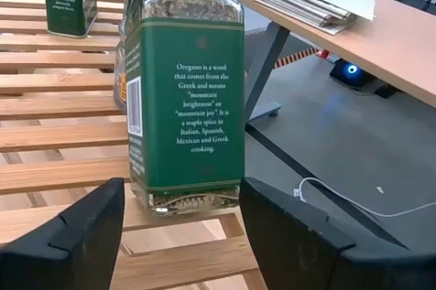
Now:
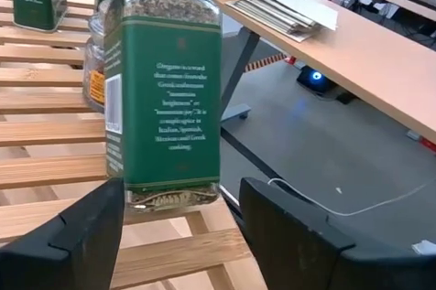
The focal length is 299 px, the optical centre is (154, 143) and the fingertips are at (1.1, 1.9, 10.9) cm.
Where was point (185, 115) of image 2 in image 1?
[207, 116]
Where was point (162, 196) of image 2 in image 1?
[185, 199]
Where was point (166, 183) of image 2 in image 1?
[188, 186]
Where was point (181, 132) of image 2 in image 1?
[203, 134]
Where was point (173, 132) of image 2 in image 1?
[194, 134]
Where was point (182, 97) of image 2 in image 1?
[204, 98]
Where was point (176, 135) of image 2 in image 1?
[198, 137]
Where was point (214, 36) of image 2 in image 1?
[236, 33]
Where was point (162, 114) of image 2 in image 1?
[183, 116]
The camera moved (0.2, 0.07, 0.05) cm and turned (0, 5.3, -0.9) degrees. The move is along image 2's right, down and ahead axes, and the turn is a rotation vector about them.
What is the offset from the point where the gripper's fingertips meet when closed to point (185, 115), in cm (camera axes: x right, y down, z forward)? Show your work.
Match in image 1: (207, 116)
Lens distortion: small
Without the rotation = (207, 116) rotated by (0, -5.3, 0.9) degrees = (179, 117)
Parallax in x = 179 − 185 = -6 px, too small to triangulate
Estimated depth ≈ 11.6 cm
Right of the camera = (x − centre x) × depth ÷ focal length = (185 − 154) × 11.6 ÷ 299 = 1.2 cm
Down from the camera = (y − centre y) × depth ÷ focal length = (115 − 143) × 11.6 ÷ 299 = -1.1 cm
Offset = (right, down, depth) − fingertips = (1.2, -1.1, 11.6) − (1.1, 1.9, 10.9) = (0.1, -3.0, 0.7) cm
Would closing now pinch that exact spot? no
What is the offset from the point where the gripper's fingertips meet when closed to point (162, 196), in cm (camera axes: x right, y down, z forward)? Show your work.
Match in image 1: (185, 199)
Lens distortion: small
Without the rotation = (185, 199) rotated by (0, -5.3, 0.9) degrees = (156, 199)
Parallax in x = 156 − 162 = -6 px, too small to triangulate
Estimated depth ≈ 11.8 cm
Right of the camera = (x − centre x) × depth ÷ focal length = (162 − 154) × 11.8 ÷ 299 = 0.3 cm
Down from the camera = (y − centre y) × depth ÷ focal length = (196 − 143) × 11.8 ÷ 299 = 2.1 cm
Offset = (right, down, depth) − fingertips = (0.3, 2.1, 11.8) − (1.1, 1.9, 10.9) = (-0.8, 0.2, 0.9) cm
Would closing now pinch that exact spot? maybe
